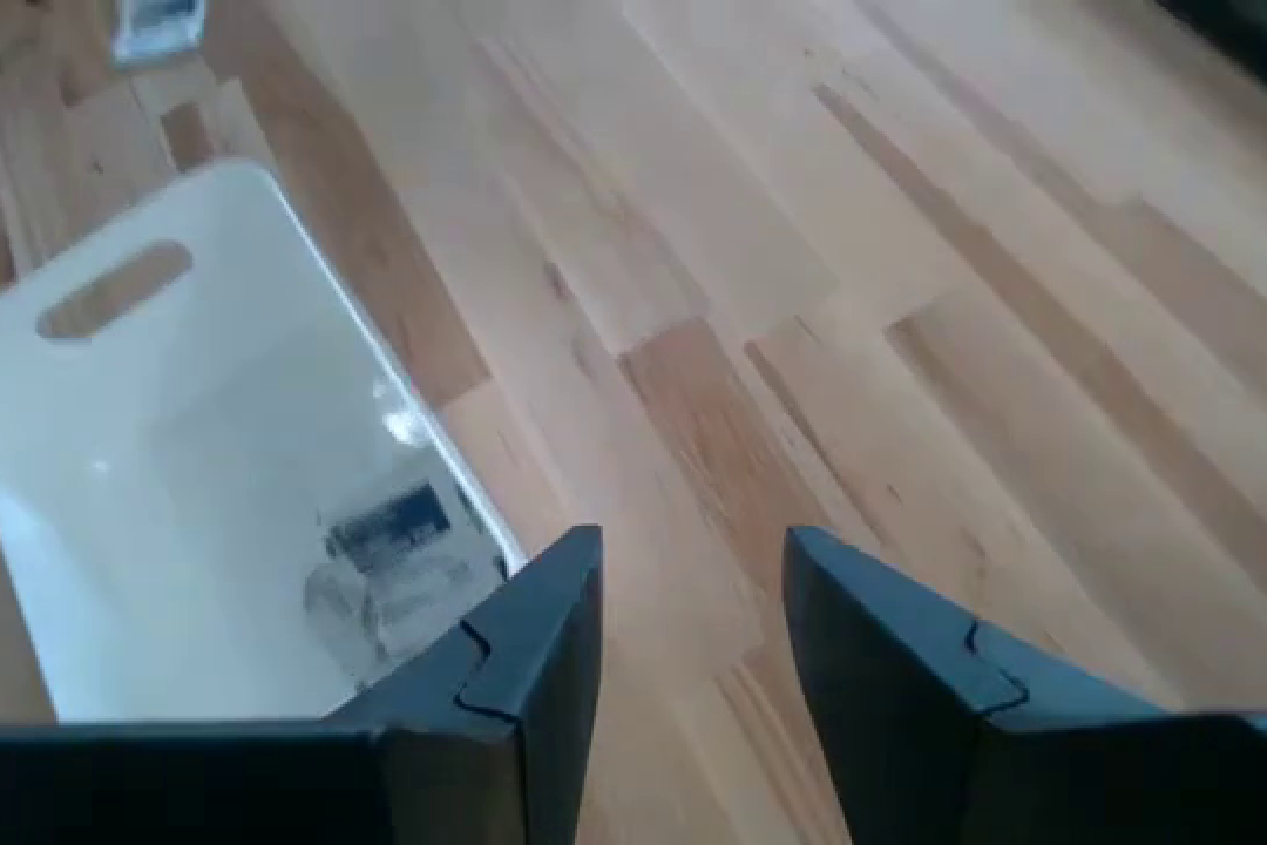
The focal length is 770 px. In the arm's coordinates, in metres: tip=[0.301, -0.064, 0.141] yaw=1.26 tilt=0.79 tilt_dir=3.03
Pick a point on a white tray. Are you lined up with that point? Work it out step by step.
White tray: pixel (202, 454)
Going straight down, the gripper lands at: (757, 669)
Error right in the picture ≈ -0.212 m
Error up in the picture ≈ 0.082 m
Picture right, in the arm's axes = (cos(yaw), sin(yaw)) = (cos(1.26), sin(1.26)) = (0.306, 0.952)
Picture up, in the arm's axes = (-sin(yaw), cos(yaw)) = (-0.952, 0.306)
Move = error right · picture right + error up · picture up = -0.212 · (0.306, 0.952) + 0.082 · (-0.952, 0.306) = (-0.143, -0.177) m
Goal = tip + move = (0.301, -0.064) + (-0.143, -0.177) = (0.158, -0.241) m
Length of the move = √((-0.143)² + (-0.177)²) = 0.228 m
Lined up (within 0.02 m)? 0.228 ≥ 0.02, so no
